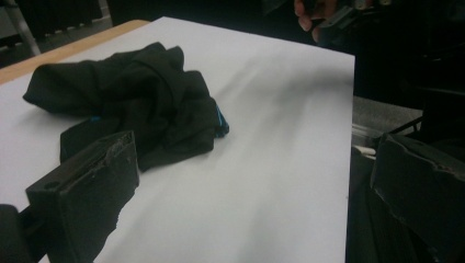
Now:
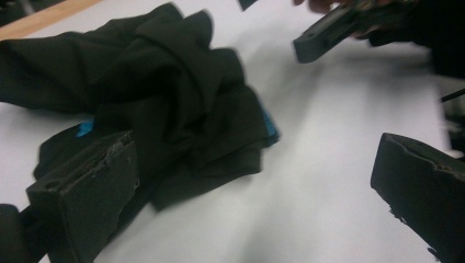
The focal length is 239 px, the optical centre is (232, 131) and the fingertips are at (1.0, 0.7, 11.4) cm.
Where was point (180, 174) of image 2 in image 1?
[157, 150]
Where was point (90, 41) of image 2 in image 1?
[101, 65]
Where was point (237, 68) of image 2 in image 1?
[201, 82]
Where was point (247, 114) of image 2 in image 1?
[205, 111]
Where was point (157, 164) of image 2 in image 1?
[142, 137]
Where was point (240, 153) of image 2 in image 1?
[199, 136]
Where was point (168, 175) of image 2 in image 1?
[149, 149]
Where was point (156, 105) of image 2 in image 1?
[143, 102]
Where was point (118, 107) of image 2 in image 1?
[118, 103]
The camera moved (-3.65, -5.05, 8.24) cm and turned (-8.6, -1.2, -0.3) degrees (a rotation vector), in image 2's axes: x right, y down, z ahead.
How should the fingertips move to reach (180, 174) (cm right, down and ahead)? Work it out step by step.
Same point in image 1: (157, 150)
Lens distortion: small
Without the rotation = (157, 150) rotated by (8.6, 1.2, 0.3) degrees = (163, 114)
Shift in y = 114 - 174 = -60 px
Pixels from centre = 114 - 131 = -17 px
Depth = (focal length · move down - pixels from centre · move ahead) / shift = (239 · (-5.05) - (-17) · 8.24) / (-60) = (-1206.95 - (-140.08)) / (-60) = -1066.87 / (-60) = 17.8 cm
Right of the camera = (x - centre x) · depth / focal length = (180 - 232) · 17.8 / 239 = -3.9 cm
Down from the camera = (y - centre y) · depth / focal length = (174 - 131) · 17.8 / 239 = 3.2 cm
From the fingertips = (right, down, depth) - fingertips = (-3.9, 3.2, 17.8) - (1.0, 0.7, 11.4) = (-4.9, 2.5, 6.4) cm
Between the fingers? no
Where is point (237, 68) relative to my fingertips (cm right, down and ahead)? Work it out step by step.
Same point in image 1: (201, 82)
Lens distortion: small
Without the rotation = (201, 82) rotated by (8.6, 1.2, 0.3) degrees = (205, 43)
Shift in x = 205 - 237 = -32 px
Pixels from centre = 205 - 232 = -27 px
Depth = (focal length · move right - pixels from centre · move ahead) / shift = (239 · (-3.65) - (-27) · 8.24) / (-32) = (-872.35 - (-222.48)) / (-32) = -649.87 / (-32) = 20.3 cm
Right of the camera = (x - centre x) · depth / focal length = (237 - 232) · 20.3 / 239 = 0.4 cm
Down from the camera = (y - centre y) · depth / focal length = (68 - 131) · 20.3 / 239 = -5.4 cm
From the fingertips = (right, down, depth) - fingertips = (0.4, -5.4, 20.3) - (1.0, 0.7, 11.4) = (-0.6, -6.1, 8.9) cm
Between the fingers? no
